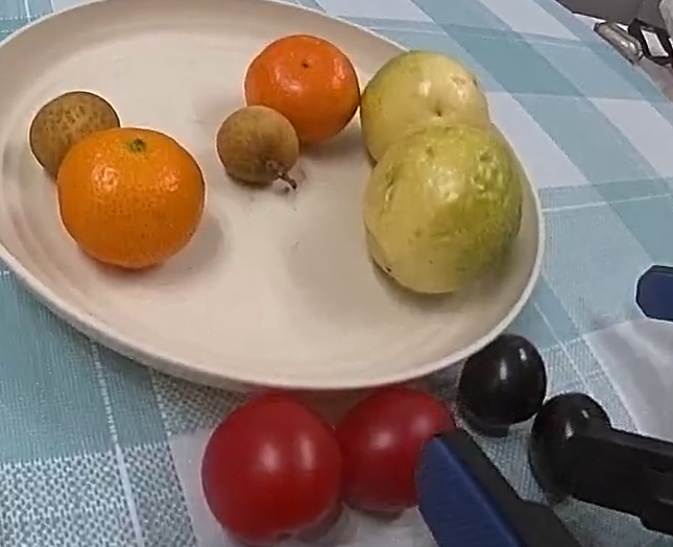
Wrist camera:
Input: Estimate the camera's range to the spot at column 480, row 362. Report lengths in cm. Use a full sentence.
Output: The distance between the lens and the spot at column 480, row 362 is 17.2 centimeters.
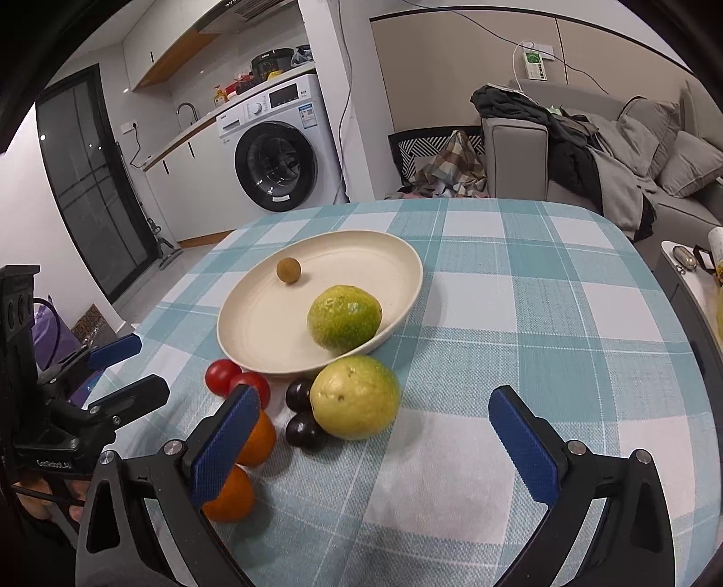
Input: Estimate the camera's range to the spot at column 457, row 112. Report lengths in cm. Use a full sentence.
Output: The distance between the lens and the spot at column 457, row 112 is 117.0 centimeters.
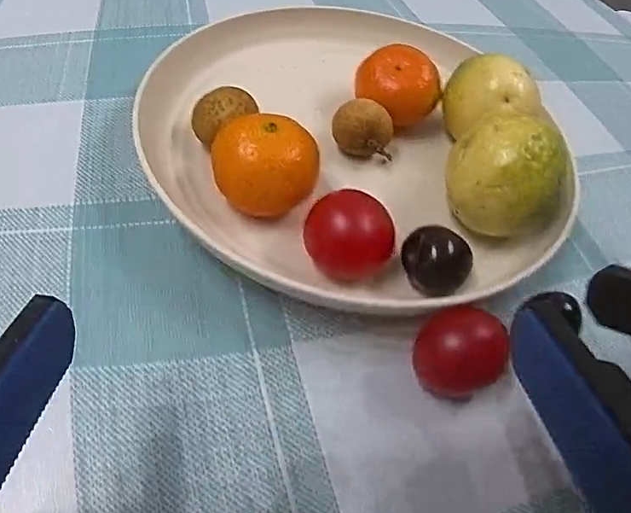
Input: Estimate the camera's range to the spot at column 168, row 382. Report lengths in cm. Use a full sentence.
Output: The distance between the lens and the spot at column 168, row 382 is 16.0 centimeters.
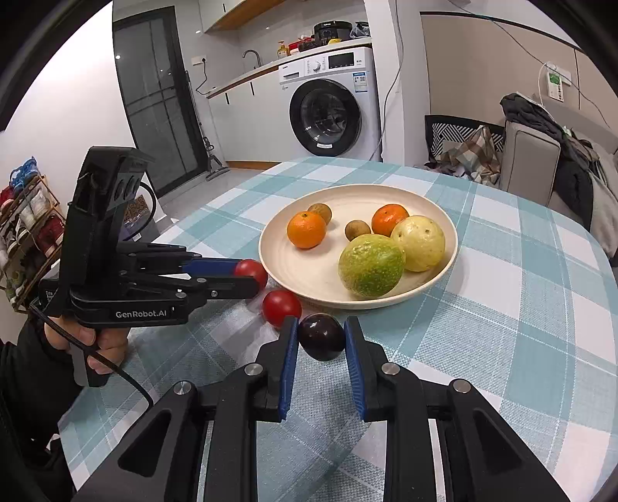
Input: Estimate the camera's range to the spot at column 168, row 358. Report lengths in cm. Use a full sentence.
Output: The distance between the lens and the spot at column 168, row 358 is 17.2 centimeters.
